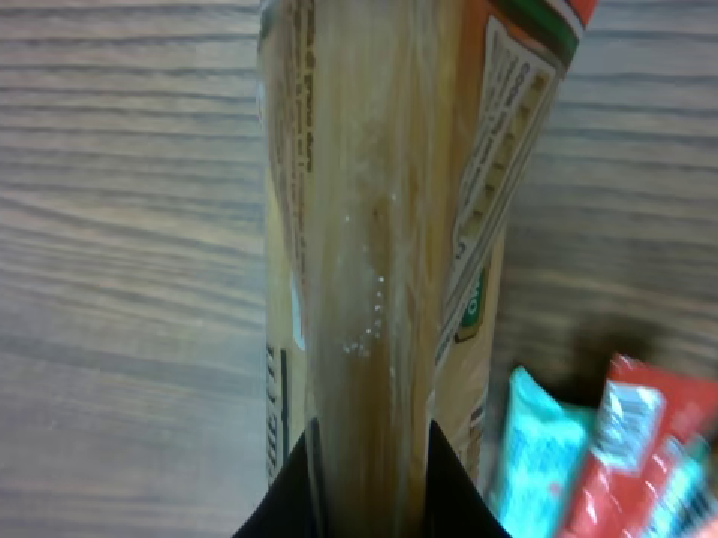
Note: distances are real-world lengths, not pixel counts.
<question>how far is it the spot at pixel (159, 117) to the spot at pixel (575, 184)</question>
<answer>5.8in</answer>
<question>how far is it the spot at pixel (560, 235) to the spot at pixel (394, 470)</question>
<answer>5.2in</answer>
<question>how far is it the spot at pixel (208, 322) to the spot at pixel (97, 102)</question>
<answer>3.7in</answer>
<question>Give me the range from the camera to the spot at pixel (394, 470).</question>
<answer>2.5in</answer>
